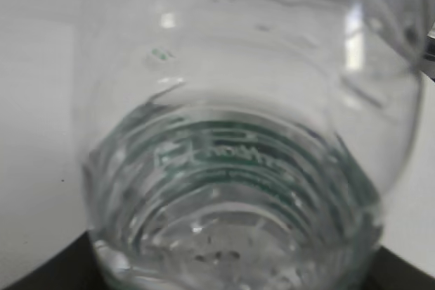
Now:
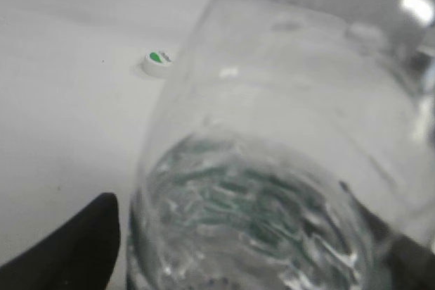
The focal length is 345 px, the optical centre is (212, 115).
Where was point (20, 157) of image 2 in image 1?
[20, 149]
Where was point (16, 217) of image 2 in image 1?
[17, 208]
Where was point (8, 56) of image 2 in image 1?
[7, 55]
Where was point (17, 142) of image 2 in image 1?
[17, 135]
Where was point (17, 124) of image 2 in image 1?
[17, 118]
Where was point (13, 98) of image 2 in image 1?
[13, 94]
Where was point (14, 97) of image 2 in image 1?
[13, 93]
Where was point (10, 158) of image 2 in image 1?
[11, 150]
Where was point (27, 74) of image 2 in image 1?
[26, 70]
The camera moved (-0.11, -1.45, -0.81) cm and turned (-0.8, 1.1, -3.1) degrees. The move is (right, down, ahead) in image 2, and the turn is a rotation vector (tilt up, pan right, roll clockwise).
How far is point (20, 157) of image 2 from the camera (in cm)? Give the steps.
Match in image 1: (20, 149)
Lens distortion: small
Corrected for the turn = (20, 149) rotated by (0.8, -1.1, 3.1) degrees = (10, 134)
Shift in y = 134 − 157 = -23 px
Pixels from centre = 134 − 115 = 19 px
Depth = (focal length × move down − pixels from centre × move ahead) ÷ shift = (345 × (-1.45) − 19 × (-0.81)) ÷ (-23) = (-500.25 − (-15.39)) ÷ (-23) = -484.86 ÷ (-23) = 21.1 cm
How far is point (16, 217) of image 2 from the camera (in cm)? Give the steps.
Match in image 1: (17, 208)
Lens distortion: small
Corrected for the turn = (17, 208) rotated by (0.8, -1.1, 3.1) degrees = (4, 193)
Shift in y = 193 − 217 = -24 px
Pixels from centre = 193 − 115 = 78 px
Depth = (focal length × move down − pixels from centre × move ahead) ÷ shift = (345 × (-1.45) − 78 × (-0.81)) ÷ (-24) = (-500.25 − (-63.18)) ÷ (-24) = -437.07 ÷ (-24) = 18.2 cm
